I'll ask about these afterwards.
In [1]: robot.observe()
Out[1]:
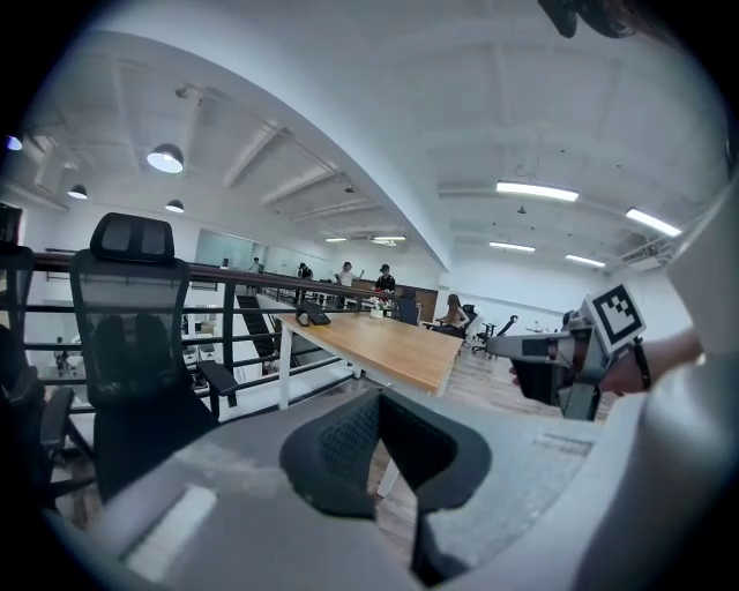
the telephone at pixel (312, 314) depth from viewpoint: 3.2 ft.
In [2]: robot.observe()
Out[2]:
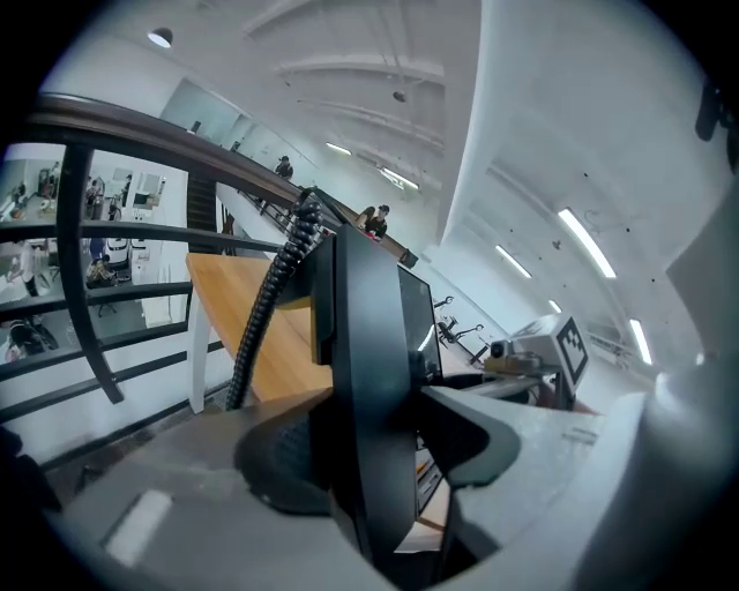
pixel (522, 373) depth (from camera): 0.4 ft.
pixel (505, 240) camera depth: 13.4 ft.
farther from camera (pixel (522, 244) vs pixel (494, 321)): Pixel (494, 321).
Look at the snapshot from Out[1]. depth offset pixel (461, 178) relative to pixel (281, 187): -5.4 ft.
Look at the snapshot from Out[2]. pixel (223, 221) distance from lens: 11.2 ft.
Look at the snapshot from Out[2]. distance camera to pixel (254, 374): 0.7 ft.
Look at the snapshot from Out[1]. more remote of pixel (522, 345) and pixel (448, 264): Pixel (448, 264).
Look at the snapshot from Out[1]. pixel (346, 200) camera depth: 15.6 ft.
